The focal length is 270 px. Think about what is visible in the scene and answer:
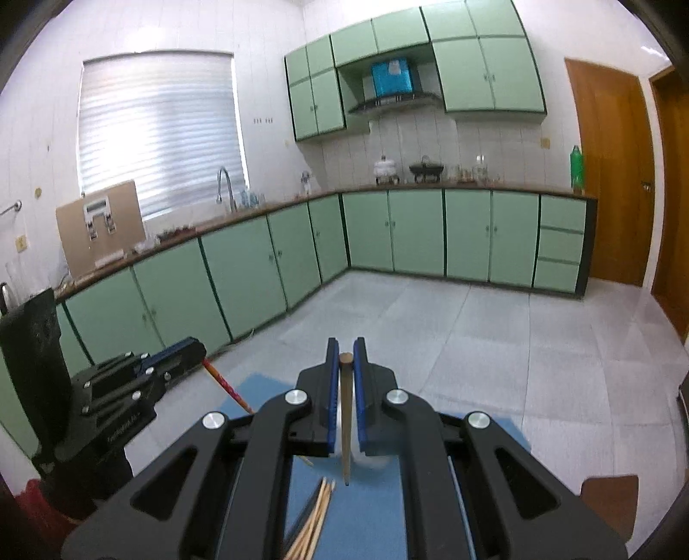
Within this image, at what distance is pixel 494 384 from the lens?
1.019 m

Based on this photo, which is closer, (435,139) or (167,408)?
(167,408)

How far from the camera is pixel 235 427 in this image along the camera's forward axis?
0.066 meters

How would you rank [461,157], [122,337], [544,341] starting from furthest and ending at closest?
1. [461,157]
2. [544,341]
3. [122,337]

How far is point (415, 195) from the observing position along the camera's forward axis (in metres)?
1.904

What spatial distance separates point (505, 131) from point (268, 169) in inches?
84.64

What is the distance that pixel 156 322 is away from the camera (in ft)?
3.717

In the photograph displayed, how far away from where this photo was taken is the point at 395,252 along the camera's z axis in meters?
2.214

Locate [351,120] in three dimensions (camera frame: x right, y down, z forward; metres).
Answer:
(0.049, -1.473, 2.088)

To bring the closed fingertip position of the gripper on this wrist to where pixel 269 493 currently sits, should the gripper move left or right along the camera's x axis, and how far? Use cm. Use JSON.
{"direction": "left", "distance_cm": 1.7}

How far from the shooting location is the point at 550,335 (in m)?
1.194

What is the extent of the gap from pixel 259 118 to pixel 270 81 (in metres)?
0.468

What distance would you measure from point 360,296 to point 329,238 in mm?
581

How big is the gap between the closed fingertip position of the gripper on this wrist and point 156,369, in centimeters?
13.3

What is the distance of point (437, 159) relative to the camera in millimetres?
2129

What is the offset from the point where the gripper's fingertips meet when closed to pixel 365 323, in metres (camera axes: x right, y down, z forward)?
(0.127, 0.232, 1.555)

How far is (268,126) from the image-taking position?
2104 mm

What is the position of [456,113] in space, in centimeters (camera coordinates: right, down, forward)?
(83.5, -127.0, 157.4)

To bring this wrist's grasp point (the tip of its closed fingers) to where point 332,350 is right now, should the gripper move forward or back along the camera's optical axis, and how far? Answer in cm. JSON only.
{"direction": "back", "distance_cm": 1.9}

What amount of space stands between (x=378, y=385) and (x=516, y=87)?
209.3 centimetres

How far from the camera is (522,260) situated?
160.3 centimetres

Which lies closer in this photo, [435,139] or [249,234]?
[249,234]

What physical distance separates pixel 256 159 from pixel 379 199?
115.0 centimetres

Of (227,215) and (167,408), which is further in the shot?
(227,215)

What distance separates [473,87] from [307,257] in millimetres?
1833

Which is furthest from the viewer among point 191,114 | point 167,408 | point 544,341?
point 191,114

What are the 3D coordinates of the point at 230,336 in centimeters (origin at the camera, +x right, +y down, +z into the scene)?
(-73.4, 34.9, 154.6)
